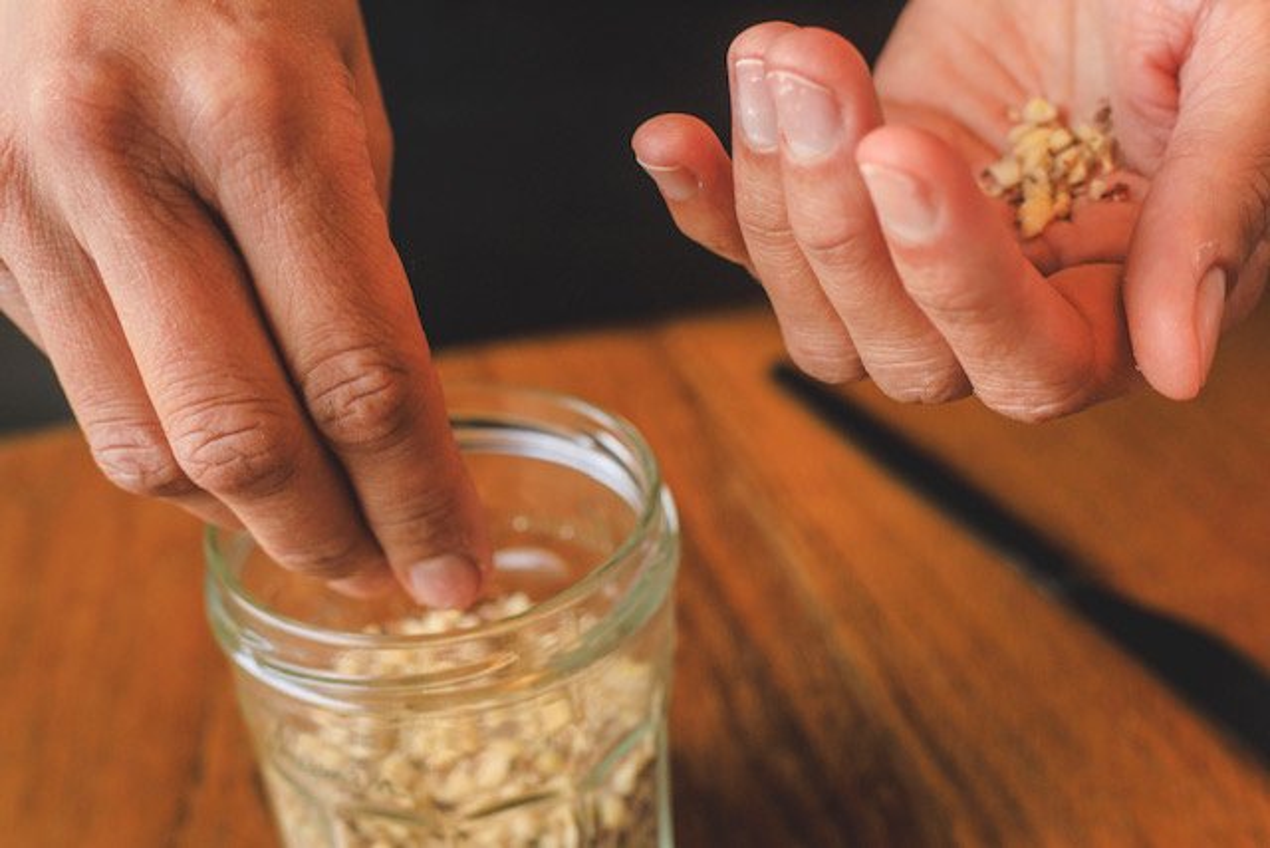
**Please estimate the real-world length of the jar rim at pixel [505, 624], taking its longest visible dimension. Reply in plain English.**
I'd put the jar rim at pixel [505, 624] at 65 millimeters.

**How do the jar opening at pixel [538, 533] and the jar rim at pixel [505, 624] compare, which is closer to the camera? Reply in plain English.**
The closer one is the jar rim.

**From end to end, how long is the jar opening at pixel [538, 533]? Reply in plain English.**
75 millimeters, roughly.

